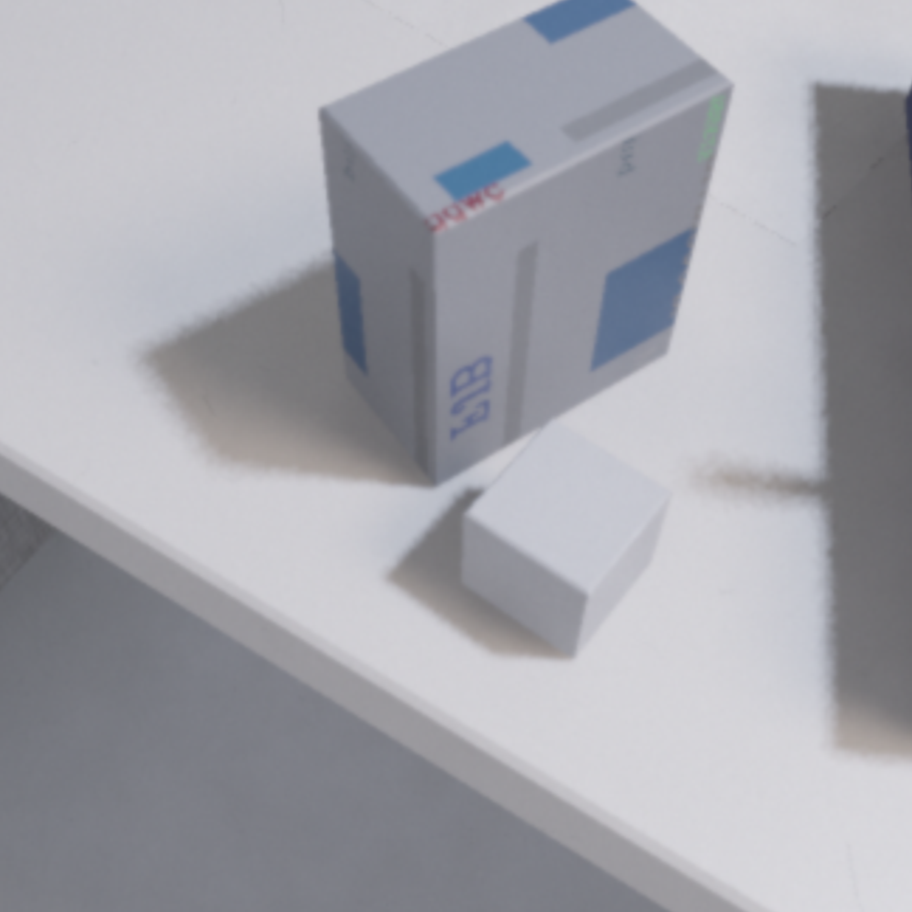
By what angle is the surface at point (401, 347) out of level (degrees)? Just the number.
90
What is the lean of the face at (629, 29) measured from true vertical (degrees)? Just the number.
90
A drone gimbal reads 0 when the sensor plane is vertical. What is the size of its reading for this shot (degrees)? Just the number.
56
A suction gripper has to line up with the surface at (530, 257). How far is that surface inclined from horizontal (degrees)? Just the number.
90
